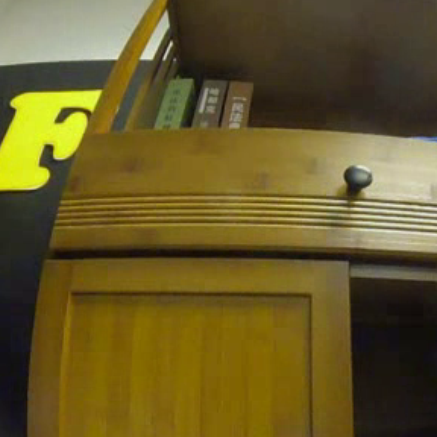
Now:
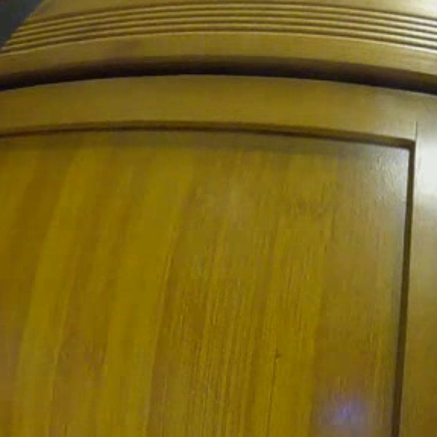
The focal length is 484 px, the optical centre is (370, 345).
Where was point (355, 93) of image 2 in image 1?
[278, 265]
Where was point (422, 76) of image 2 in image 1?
[314, 248]
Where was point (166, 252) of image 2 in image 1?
[196, 363]
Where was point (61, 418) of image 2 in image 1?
out of view
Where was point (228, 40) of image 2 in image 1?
[205, 232]
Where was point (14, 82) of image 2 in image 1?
[80, 254]
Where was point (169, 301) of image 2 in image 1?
[201, 386]
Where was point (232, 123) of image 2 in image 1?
[218, 291]
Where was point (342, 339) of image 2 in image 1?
[284, 398]
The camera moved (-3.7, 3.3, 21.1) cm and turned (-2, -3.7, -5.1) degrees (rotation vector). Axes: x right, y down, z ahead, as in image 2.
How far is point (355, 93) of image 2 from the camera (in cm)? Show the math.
Match in image 1: (278, 265)
Lens distortion: too large to triangulate
Depth ≈ 19.0 cm
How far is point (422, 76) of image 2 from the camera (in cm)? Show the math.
Match in image 1: (314, 248)
Lens distortion: too large to triangulate
Depth ≈ 19.6 cm
